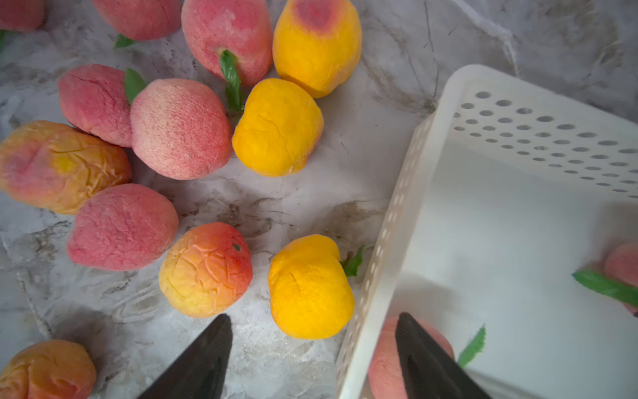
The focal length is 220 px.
Tell me the along-axis distance from the gripper's tips to the yellow peach at (310, 287). Tell me briefly. 4.7 cm in the pointing direction.
How far should the hand move laterally to line up with the yellow peach at (310, 287)? Answer in a sentence. That's 0.3 cm to the left.
